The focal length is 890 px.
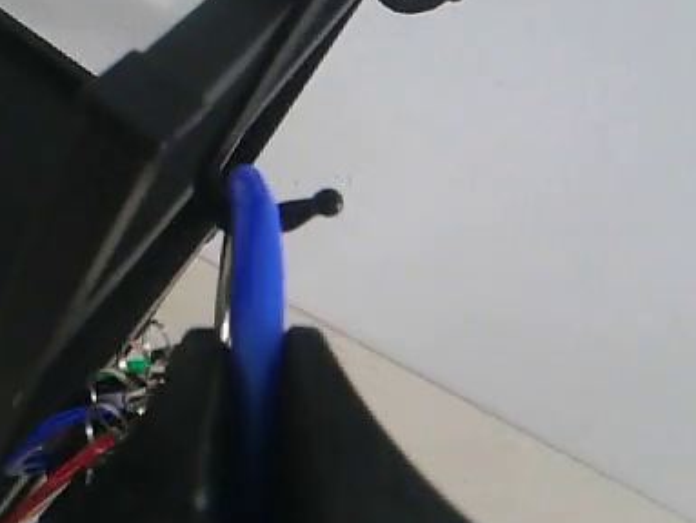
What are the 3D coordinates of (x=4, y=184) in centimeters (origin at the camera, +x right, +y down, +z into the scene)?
(-14.0, -3.1, 35.4)

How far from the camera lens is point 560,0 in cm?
43.9

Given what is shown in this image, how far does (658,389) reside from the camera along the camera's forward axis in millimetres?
607

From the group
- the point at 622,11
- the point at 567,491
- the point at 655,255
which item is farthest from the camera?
the point at 567,491

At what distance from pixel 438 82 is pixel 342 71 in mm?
53

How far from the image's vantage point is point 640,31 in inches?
17.44

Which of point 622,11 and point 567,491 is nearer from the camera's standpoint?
point 622,11

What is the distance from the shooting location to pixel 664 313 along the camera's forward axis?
22.18 inches

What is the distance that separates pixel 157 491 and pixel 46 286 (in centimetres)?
5.9

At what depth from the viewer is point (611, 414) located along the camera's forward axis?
0.63 meters

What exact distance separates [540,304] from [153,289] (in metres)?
0.30

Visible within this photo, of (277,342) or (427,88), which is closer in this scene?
(277,342)

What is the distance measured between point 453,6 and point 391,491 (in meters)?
0.40

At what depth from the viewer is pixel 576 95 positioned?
1.553 feet

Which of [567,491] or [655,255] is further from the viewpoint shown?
[567,491]

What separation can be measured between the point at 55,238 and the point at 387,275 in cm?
47.3

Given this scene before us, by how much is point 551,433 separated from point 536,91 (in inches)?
11.00

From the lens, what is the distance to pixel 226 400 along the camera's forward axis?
0.322 ft

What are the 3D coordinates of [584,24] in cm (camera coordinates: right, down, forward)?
(11.6, -11.7, 44.5)

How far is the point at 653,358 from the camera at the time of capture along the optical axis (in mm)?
591

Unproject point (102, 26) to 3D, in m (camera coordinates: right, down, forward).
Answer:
(-0.144, -0.138, 0.507)

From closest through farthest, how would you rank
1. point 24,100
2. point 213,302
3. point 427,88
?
1. point 24,100
2. point 427,88
3. point 213,302

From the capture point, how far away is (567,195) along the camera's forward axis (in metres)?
0.52
